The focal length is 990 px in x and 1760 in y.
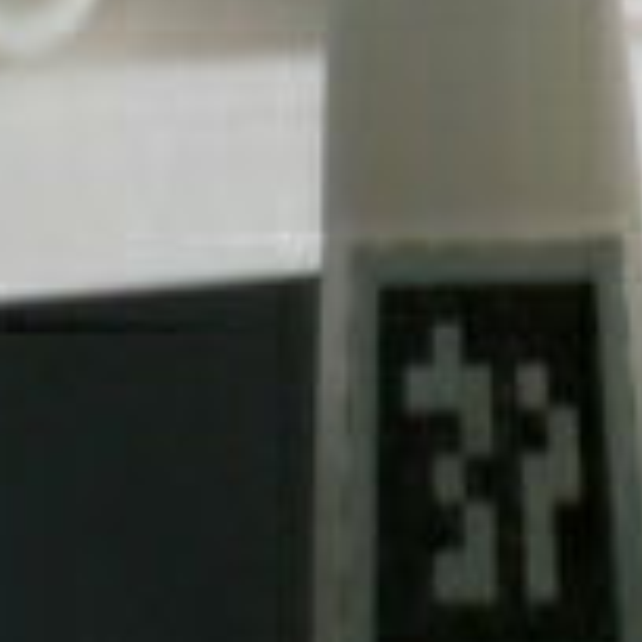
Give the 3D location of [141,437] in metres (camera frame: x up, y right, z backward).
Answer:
(-0.016, -0.043, -0.247)

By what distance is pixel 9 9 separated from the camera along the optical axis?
0.182 m

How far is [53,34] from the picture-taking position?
0.597 ft

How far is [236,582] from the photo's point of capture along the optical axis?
0.263m

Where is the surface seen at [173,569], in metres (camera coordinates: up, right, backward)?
(-0.035, -0.037, -0.260)

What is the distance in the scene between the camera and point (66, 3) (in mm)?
180

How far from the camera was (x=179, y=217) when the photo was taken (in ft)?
0.641

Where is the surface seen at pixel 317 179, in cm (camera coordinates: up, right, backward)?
(1.6, -0.1, -19.4)

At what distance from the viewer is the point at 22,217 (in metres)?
0.194

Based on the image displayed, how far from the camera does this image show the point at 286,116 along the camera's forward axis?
190mm

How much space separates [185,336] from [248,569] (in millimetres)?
43

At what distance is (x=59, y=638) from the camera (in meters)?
0.265

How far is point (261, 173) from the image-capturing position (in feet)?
0.635
